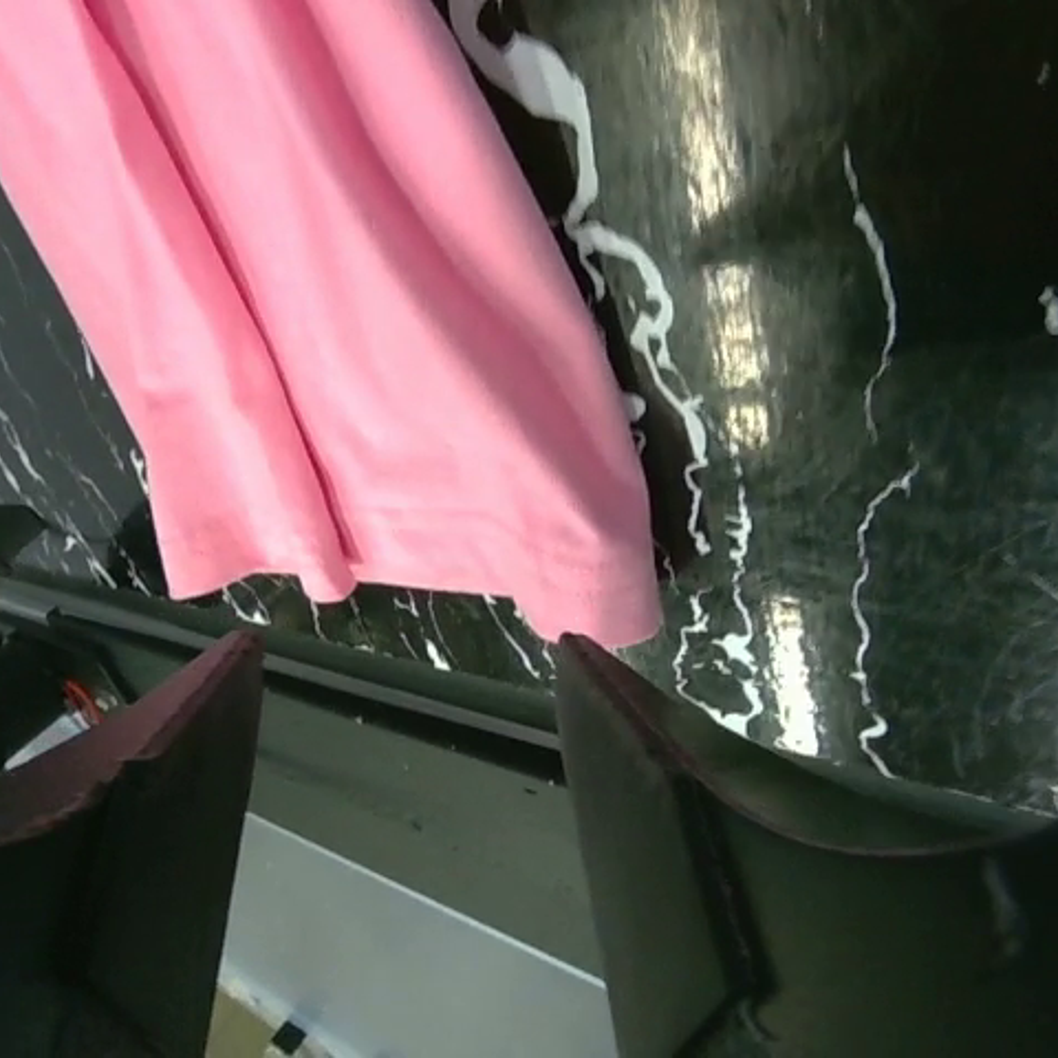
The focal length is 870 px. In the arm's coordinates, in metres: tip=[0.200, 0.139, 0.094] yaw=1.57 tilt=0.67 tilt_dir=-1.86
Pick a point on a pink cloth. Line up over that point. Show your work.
Pink cloth: pixel (272, 199)
Spot straight below the gripper: (589, 471)
Offset right in the image ≈ -0.095 m
Offset up in the image ≈ 0.040 m
Image right, in the arm's axes = (cos(yaw), sin(yaw)) = (cos(1.57), sin(1.57)) = (0.001, 1.000)
Image up, in the arm's axes = (-sin(yaw), cos(yaw)) = (-1.000, 0.001)
Move = offset right × image right + offset up × image up = -0.095 × (0.001, 1.000) + 0.040 × (-1.000, 0.001) = (-0.040, -0.095) m
New position = tip + move = (0.200, 0.139) + (-0.040, -0.095) = (0.160, 0.044) m
Length of the move = √((-0.040)² + (-0.095)²) = 0.103 m
Already lined up (within 0.02 m)? 0.103 ≥ 0.02, so no
